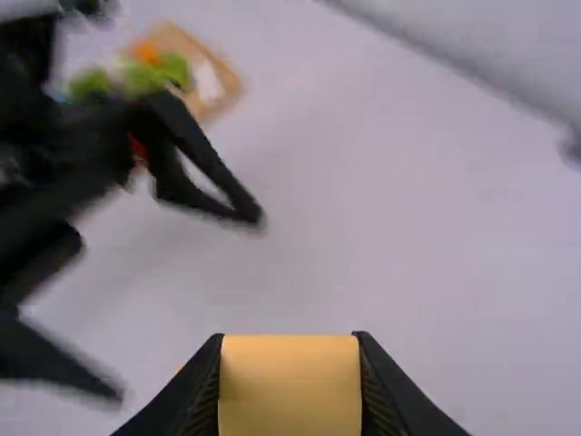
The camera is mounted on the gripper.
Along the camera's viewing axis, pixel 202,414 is 2.6 inches out.
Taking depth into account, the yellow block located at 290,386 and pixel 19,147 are 5.6 inches apart.
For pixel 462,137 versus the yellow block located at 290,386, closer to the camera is the yellow block located at 290,386.
